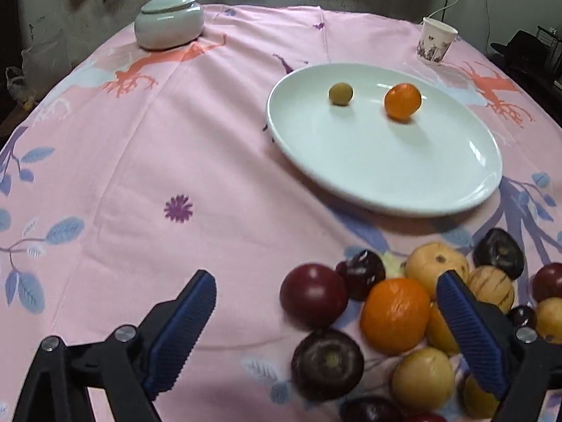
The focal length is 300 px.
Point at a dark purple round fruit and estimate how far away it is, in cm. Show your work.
Position in the image: (312, 294)
Endpoints: (290, 271), (337, 318)
Size in pixels = sqrt((337 - 290)**2 + (318 - 271)**2) = 66 px
True size ~ 3.8 cm
Distance = focal length * true size / size in pixels = 300 * 3.8 / 66 = 17.3 cm
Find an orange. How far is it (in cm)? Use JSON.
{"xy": [396, 310], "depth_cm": 15.2}
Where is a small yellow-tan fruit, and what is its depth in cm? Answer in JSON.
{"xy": [423, 378], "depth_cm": 13.0}
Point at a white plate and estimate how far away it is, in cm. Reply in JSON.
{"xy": [437, 164], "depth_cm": 30.0}
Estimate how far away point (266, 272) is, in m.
0.197
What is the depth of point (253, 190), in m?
0.248
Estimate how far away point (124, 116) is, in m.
0.290
